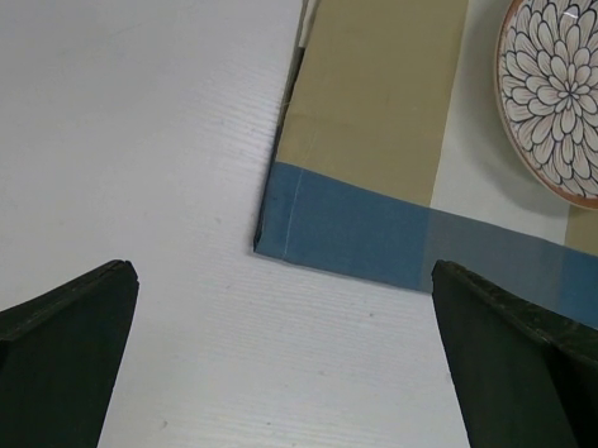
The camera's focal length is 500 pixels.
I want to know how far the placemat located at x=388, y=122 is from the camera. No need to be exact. About 376 millimeters
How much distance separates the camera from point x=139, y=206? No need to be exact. About 324 millimeters
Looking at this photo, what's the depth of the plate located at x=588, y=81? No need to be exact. About 432 millimeters
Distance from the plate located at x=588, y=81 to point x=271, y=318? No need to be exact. About 346 millimeters
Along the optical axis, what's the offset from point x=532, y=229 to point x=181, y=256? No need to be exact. About -85 millimeters
